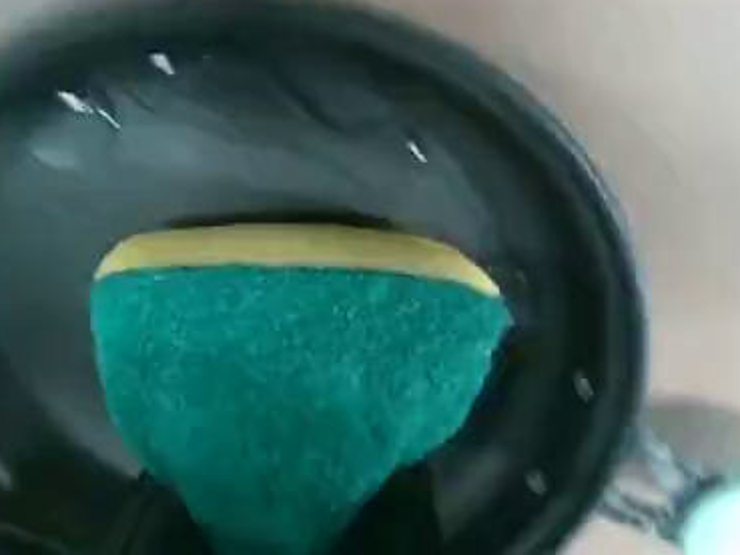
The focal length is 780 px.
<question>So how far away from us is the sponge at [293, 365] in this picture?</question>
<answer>4.8 inches</answer>
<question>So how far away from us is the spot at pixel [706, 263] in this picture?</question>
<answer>7.1 inches</answer>
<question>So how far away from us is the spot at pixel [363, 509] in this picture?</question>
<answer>4.9 inches</answer>
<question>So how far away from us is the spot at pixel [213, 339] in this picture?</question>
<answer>4.7 inches</answer>
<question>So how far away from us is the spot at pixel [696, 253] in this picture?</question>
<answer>7.0 inches</answer>
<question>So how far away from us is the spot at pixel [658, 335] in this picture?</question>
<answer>7.4 inches</answer>
